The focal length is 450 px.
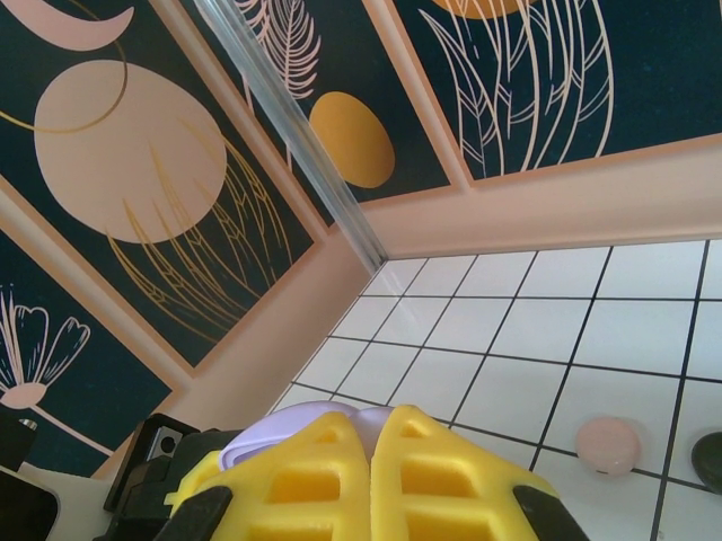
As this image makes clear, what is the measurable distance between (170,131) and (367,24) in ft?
1.065

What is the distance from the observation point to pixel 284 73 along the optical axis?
2.448ft

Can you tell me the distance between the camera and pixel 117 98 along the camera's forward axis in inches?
24.10

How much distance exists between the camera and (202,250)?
69.2cm

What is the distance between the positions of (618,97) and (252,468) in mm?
566

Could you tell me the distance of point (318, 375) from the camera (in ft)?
2.263

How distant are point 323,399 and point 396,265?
30.4cm

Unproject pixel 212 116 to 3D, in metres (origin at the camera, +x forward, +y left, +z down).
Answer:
(0.707, 0.236, -0.253)

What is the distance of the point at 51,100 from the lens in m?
0.558

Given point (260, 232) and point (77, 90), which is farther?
point (260, 232)

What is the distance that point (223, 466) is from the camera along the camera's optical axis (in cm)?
11.5

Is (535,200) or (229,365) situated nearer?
(535,200)

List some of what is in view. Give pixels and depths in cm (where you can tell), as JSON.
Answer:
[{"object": "clear corner post", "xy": [305, 147]}, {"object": "round pink case", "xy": [609, 443], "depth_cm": 36.8}]

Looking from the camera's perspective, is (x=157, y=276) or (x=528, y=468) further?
(x=157, y=276)

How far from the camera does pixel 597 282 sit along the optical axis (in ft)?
1.777

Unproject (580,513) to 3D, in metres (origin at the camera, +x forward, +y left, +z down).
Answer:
(0.356, -0.178, 0.193)

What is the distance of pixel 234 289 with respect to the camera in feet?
2.382

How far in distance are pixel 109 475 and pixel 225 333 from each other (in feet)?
0.802
